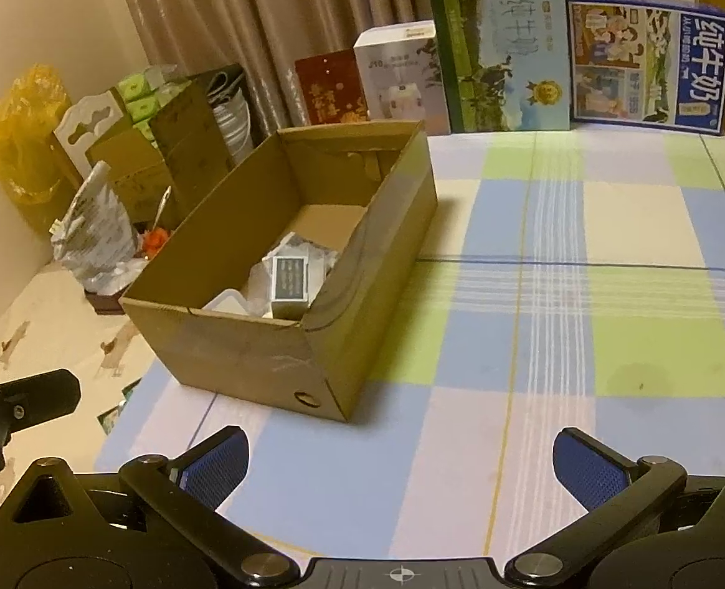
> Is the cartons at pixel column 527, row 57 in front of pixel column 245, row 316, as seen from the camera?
No.
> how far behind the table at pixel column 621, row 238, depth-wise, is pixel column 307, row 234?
0.147 metres.
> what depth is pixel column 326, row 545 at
0.331 metres.
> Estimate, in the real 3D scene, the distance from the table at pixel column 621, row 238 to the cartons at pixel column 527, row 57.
0.336 metres.
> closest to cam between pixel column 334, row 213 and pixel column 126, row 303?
Pixel column 126, row 303.
